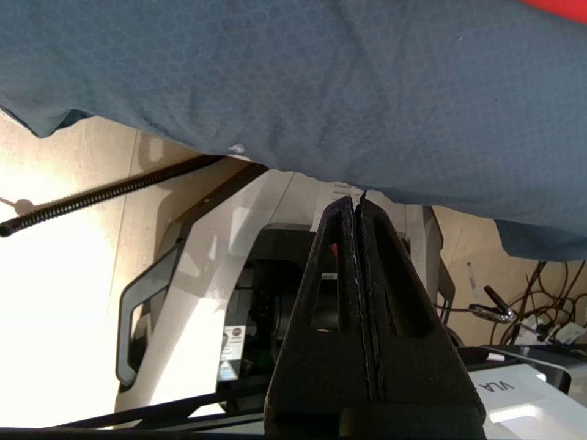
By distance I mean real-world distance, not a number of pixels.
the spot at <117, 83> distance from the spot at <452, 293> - 70.9 cm
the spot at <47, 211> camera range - 66.7 cm
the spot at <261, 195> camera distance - 54.1 cm
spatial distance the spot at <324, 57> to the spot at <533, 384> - 34.9 cm
